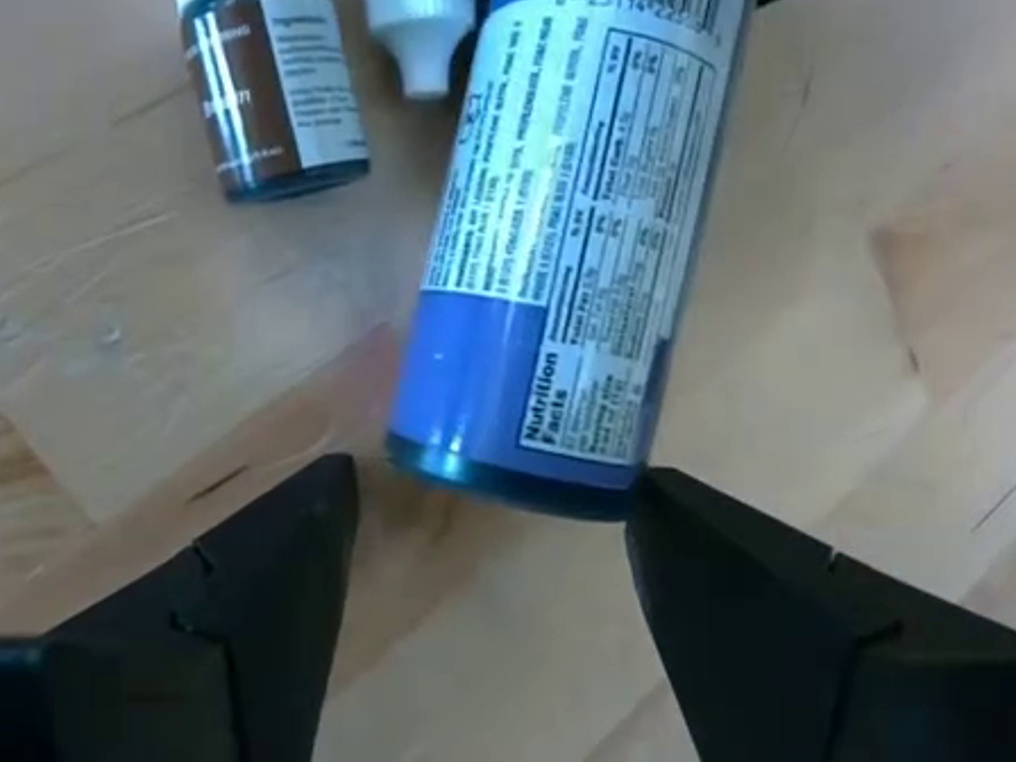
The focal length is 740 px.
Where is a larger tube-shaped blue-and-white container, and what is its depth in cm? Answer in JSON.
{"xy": [586, 153], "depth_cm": 8.8}
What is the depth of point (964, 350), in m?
0.179
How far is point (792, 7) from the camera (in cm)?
14.8
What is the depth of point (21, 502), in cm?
9.9
